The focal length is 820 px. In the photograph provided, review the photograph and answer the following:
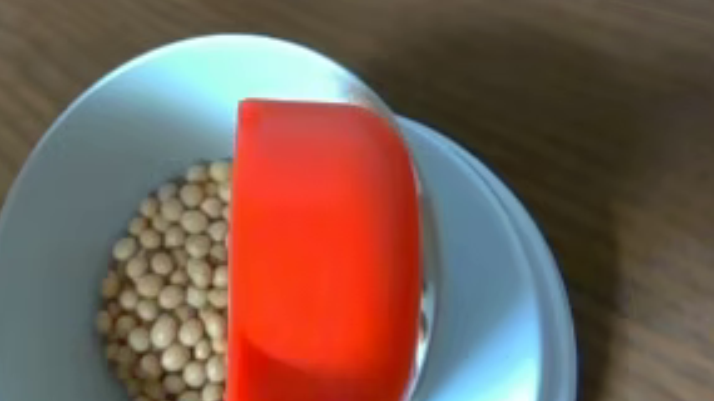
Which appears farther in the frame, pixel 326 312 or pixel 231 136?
pixel 231 136

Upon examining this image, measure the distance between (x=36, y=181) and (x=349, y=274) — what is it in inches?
5.27

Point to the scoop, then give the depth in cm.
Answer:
(319, 289), 9.9 cm

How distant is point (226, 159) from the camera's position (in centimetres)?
22.8

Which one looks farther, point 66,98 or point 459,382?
point 66,98

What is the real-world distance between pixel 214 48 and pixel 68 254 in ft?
0.24

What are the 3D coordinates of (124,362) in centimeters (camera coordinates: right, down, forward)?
(-6.5, 4.5, 21.8)

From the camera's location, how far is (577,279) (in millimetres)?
234

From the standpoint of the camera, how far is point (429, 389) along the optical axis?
20.0 centimetres

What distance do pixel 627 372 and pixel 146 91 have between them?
14.5cm

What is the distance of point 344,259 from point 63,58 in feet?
0.85

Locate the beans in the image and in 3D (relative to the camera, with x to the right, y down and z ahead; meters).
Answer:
(161, 327), at (-0.053, 0.034, 0.214)

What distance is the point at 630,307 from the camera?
228mm

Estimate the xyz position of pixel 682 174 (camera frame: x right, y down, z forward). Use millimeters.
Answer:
(85, -6, 234)

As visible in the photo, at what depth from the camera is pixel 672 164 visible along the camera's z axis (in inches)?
9.25

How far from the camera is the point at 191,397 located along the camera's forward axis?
0.681 feet

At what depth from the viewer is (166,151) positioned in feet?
0.72

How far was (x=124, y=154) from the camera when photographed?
8.51 inches

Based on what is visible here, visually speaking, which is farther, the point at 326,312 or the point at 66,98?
the point at 66,98
